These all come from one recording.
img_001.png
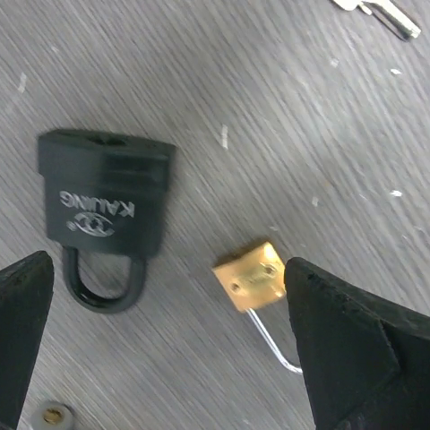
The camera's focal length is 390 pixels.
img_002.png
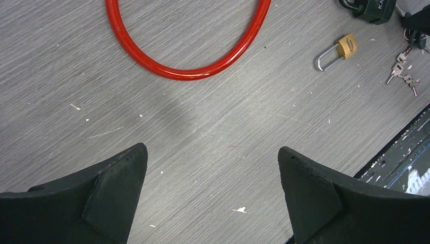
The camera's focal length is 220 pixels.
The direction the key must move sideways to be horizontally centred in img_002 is left.
